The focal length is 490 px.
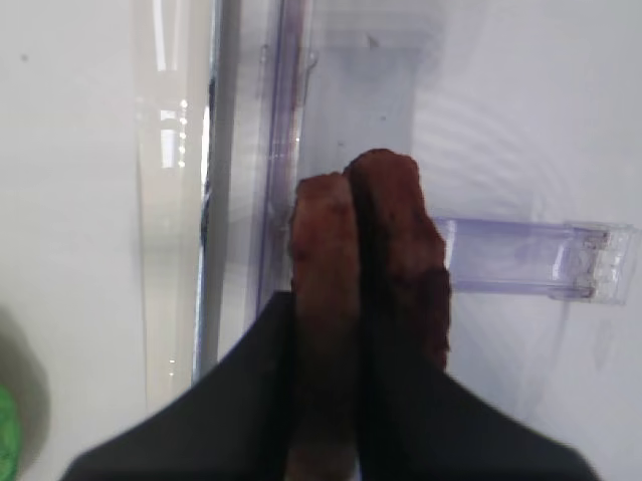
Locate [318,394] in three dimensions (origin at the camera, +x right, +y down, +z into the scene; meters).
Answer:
(0.000, 0.030, 0.098)

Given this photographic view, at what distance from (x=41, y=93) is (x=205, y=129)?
55mm

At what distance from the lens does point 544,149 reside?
0.216 metres

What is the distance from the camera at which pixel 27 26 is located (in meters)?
0.163

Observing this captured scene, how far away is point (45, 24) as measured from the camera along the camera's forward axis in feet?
0.538

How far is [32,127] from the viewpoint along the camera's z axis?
0.172m

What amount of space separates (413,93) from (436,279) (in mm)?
108

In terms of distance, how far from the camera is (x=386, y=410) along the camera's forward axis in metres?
0.072

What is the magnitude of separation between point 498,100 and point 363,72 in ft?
0.199

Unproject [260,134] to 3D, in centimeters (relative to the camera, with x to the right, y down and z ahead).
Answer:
(-2.4, -4.2, 19.1)

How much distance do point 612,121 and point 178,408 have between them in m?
0.224

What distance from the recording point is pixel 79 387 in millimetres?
203

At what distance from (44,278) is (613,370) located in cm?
27.1

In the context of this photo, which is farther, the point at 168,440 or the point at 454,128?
the point at 454,128

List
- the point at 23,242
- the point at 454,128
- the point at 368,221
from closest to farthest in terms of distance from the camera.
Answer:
1. the point at 368,221
2. the point at 23,242
3. the point at 454,128

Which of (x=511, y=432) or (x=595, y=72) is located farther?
(x=595, y=72)

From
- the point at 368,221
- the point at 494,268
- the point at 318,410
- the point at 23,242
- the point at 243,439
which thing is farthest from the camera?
the point at 494,268

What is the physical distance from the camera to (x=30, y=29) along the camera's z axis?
0.163m

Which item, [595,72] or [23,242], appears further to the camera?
[595,72]

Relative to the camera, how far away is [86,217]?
0.185 m

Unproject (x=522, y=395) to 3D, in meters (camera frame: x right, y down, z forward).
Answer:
(0.102, 0.078, 0.252)

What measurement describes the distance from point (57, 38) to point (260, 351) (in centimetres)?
14.1

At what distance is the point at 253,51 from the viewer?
18.2cm
